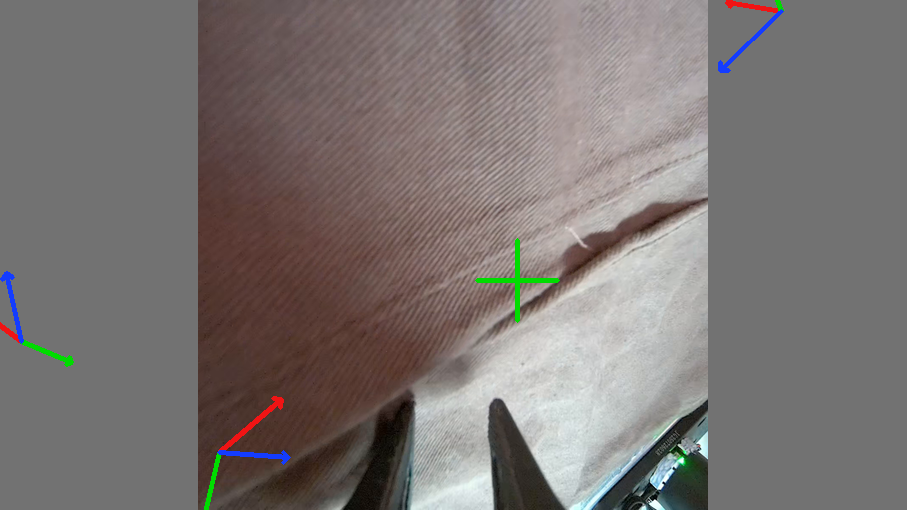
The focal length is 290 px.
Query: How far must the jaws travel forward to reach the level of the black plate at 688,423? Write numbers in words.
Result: Twelve centimetres
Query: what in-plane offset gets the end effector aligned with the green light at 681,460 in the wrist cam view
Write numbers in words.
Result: Right twenty-two centimetres, then down nineteen centimetres
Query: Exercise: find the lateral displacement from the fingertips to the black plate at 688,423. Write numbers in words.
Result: Right twenty-four centimetres
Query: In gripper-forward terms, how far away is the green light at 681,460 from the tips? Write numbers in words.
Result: Nine centimetres
